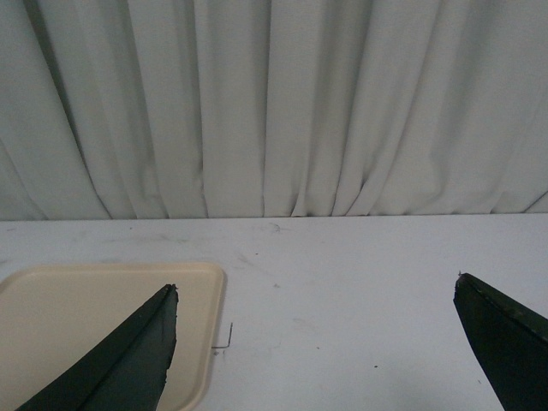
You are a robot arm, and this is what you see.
<question>hey which is further back, the spot at (259,83) or the spot at (415,382)</question>
<answer>the spot at (259,83)</answer>
<question>hey which is further back, the spot at (61,340) or the spot at (152,362)</question>
<answer>the spot at (61,340)</answer>
<question>hey which is further back, the spot at (487,318) or the spot at (93,166)</question>
<answer>the spot at (93,166)</answer>
